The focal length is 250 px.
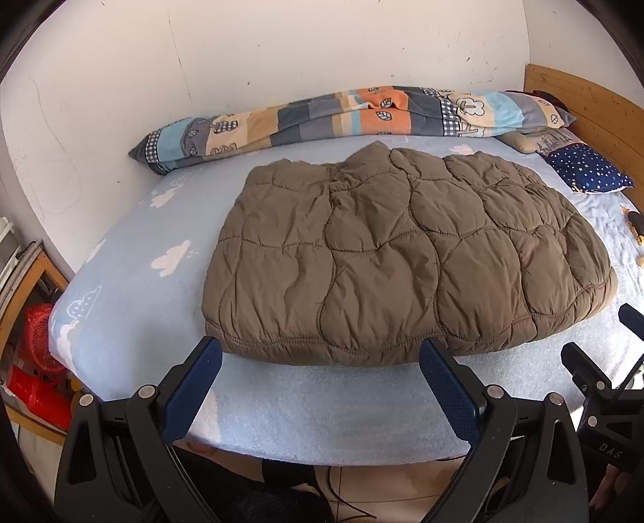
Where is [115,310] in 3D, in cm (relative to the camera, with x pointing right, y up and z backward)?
(-37.0, -7.6, -32.8)

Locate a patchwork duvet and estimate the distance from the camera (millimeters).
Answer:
(342,117), 688 millimeters

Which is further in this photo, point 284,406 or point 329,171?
point 329,171

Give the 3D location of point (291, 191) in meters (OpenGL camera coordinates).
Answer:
(-0.035, 0.093, -0.287)

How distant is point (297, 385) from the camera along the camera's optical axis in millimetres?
226

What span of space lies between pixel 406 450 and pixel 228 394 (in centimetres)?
18.6

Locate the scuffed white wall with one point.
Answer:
(282, 44)

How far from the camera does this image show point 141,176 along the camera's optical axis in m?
0.745

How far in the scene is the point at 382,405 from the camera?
202 mm

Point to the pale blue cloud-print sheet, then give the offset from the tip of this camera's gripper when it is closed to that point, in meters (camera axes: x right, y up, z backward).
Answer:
[133,258], offset (-0.415, 0.058, -0.305)

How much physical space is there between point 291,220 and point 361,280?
10.2 centimetres

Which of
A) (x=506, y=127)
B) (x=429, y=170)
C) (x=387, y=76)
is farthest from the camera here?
(x=387, y=76)

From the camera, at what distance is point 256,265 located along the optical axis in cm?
22.3

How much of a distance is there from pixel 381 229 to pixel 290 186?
0.434 feet

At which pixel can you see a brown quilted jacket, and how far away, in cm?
(403, 258), 20.3 cm

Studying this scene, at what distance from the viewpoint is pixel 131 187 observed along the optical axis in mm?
697

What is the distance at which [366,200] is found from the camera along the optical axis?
0.247 m

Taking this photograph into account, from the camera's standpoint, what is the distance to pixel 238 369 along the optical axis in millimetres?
242

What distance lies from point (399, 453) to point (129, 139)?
3.809ft

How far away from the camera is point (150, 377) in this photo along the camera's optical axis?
0.239m
